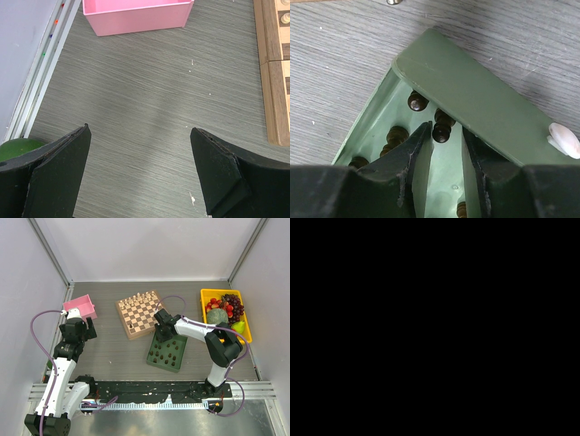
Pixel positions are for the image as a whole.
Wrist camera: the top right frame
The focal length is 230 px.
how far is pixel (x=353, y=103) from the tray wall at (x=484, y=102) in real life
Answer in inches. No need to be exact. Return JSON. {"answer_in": 4}
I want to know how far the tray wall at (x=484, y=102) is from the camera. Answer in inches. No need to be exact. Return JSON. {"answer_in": 4}
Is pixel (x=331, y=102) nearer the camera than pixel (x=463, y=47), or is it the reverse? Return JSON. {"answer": "pixel (x=463, y=47)"}
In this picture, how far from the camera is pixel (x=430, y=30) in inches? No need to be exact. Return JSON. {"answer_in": 5}
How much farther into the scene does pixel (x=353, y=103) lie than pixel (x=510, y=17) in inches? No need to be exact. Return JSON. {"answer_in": 2}
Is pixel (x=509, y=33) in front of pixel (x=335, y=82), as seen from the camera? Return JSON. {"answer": true}
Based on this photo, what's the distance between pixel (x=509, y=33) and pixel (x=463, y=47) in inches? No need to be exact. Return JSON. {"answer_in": 1}
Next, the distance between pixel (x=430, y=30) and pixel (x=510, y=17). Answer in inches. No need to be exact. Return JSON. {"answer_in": 2}
